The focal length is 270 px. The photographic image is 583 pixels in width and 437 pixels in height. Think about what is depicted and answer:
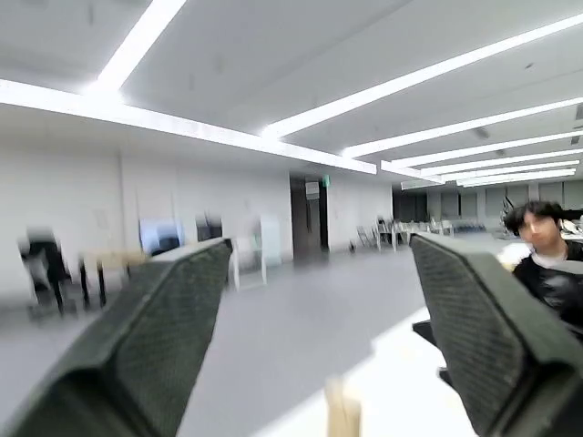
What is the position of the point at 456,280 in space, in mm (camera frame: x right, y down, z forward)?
(38, 12, 68)

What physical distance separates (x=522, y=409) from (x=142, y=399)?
7.3 centimetres

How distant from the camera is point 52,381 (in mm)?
42

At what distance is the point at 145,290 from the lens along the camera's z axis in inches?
2.33

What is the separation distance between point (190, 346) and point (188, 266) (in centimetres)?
2.0

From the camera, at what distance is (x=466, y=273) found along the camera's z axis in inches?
2.54

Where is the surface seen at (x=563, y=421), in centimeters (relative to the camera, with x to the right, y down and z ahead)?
(4.4, 3.2, 4.5)

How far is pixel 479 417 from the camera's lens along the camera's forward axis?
6.1 centimetres

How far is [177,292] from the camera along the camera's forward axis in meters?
0.064

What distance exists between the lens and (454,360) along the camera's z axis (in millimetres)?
71

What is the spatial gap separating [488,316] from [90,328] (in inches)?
3.12

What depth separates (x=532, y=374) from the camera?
4.8cm

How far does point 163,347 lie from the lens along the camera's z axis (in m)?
0.061

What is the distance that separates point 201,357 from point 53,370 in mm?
36

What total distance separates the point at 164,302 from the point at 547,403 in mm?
75

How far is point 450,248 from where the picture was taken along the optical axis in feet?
0.238

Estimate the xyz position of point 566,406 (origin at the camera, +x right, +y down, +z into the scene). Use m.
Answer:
(0.045, 0.030, 0.046)
